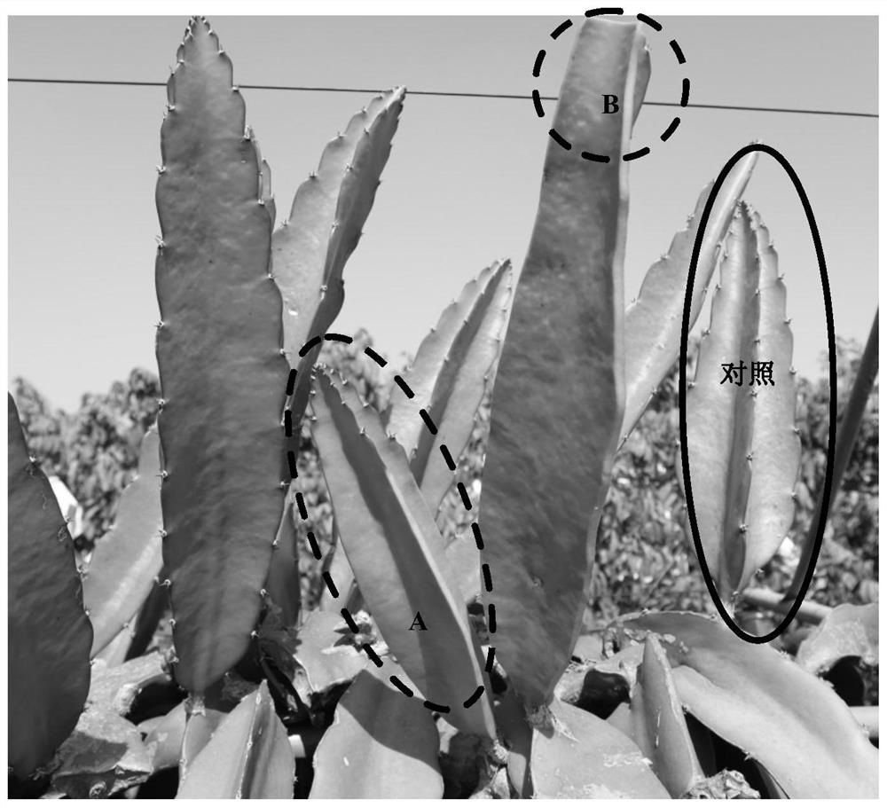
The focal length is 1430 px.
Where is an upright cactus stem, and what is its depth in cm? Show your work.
Location: (214, 364)
Opposite edges: (203, 24), (219, 673)
Size in the image = √((219 - 203)² + (673 - 24)²) = 649 px
Real size ≈ 36.0 cm
Distance from the camera = focal length · real size / size in the image = 1430 · 36.0 / 649 = 79.3 cm
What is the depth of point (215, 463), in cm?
79.1
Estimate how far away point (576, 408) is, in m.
0.73
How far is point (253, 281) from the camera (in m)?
0.79
